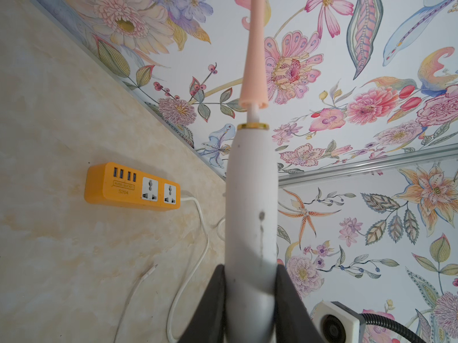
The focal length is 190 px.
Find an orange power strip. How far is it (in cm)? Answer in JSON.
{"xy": [121, 186], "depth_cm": 26.8}
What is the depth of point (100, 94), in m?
0.295
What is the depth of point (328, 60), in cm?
36.2
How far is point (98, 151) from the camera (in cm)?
27.7
